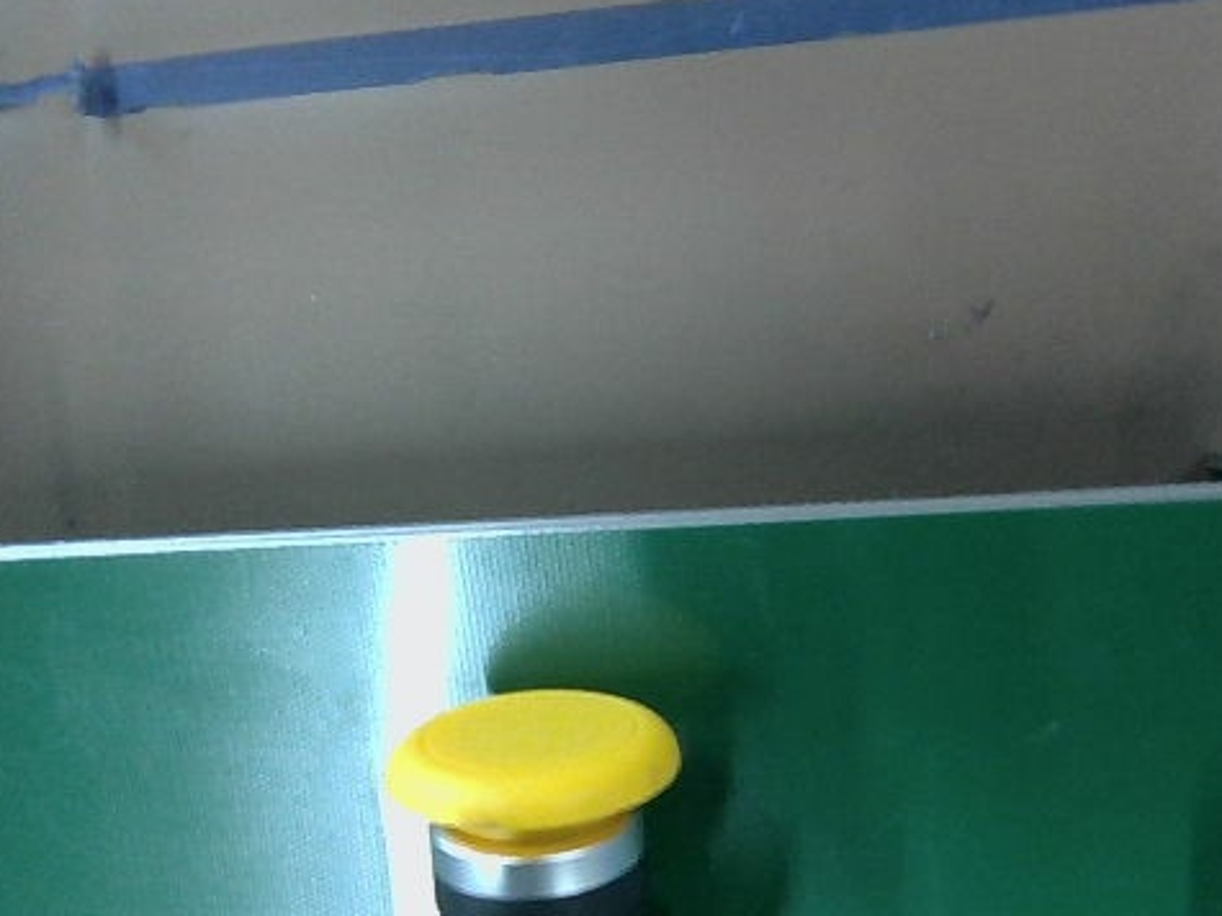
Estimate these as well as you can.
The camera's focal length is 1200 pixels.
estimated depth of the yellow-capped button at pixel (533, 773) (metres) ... 0.156
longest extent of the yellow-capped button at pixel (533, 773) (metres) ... 0.039
